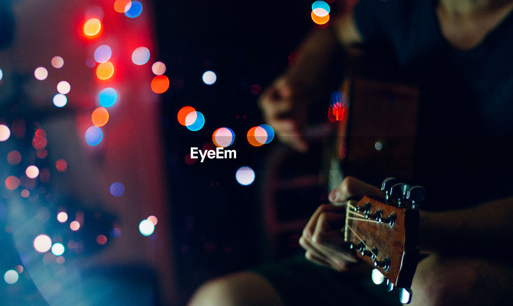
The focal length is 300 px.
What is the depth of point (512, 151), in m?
0.39
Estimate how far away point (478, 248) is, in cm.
32.8
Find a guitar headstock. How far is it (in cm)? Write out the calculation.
Position in the image: (388, 233)
Edges: (383, 181), (401, 302)
Size in pixels = √((401 - 383)² + (302 - 181)²) = 122 px
Physical size ≈ 12.0 cm
Distance from the camera = focal length · physical size / size in pixels = 300 · 12.0 / 122 = 29.5 cm
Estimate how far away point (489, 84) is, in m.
0.41
